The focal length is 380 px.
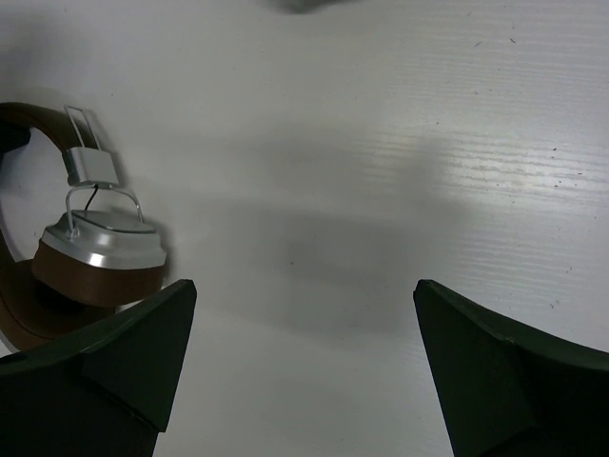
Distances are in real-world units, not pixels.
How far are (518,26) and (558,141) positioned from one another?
6.6cm

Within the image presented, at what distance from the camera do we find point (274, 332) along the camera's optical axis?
0.891ft

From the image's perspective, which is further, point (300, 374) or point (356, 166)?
point (300, 374)

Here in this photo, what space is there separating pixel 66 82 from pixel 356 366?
30.6cm

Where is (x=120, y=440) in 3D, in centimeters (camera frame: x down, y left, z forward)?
(5.0, 4.6, 8.9)

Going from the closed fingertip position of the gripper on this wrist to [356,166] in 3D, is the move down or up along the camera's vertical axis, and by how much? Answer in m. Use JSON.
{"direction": "up", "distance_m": 0.064}

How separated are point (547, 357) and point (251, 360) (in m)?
0.239

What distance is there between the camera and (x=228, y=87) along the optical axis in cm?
25.1

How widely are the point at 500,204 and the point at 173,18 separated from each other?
245 mm

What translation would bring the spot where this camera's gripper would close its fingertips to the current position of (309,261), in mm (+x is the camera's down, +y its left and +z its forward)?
(-2, -2, 106)

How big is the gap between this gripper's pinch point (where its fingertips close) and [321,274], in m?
0.106

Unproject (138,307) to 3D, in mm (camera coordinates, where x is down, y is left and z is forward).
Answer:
(22, 51, 110)

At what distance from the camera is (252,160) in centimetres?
25.5

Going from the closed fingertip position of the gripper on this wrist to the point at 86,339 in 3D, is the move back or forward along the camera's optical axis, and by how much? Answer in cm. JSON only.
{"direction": "back", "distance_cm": 6.3}

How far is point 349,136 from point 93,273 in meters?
0.182

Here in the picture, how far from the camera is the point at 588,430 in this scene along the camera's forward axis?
60 millimetres

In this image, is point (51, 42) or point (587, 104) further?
point (51, 42)

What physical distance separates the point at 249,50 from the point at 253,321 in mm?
186

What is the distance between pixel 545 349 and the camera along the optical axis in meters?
0.077

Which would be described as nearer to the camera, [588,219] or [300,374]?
[588,219]

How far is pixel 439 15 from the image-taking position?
0.210 m

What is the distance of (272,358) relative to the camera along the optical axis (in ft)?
0.904

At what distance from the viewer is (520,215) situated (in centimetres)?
21.5

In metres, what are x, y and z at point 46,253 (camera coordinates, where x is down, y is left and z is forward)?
(0.013, 0.171, 0.239)

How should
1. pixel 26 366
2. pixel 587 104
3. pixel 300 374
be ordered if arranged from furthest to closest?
pixel 300 374, pixel 587 104, pixel 26 366

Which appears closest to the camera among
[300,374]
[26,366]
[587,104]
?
[26,366]

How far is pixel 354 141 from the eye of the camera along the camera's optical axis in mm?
234
